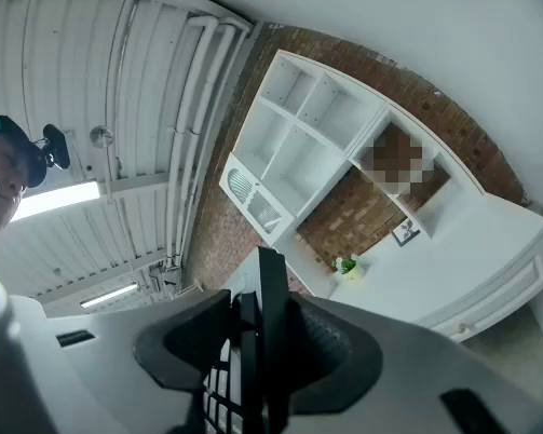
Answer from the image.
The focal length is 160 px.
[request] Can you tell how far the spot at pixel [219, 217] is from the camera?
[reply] 1.96 meters
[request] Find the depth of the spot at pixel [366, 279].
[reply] 0.81 meters
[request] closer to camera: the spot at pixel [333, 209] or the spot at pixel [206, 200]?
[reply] the spot at pixel [333, 209]
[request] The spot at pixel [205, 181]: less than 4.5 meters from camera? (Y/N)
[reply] Y
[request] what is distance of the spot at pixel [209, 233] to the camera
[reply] 2.24 meters
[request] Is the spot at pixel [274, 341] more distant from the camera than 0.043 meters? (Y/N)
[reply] Y
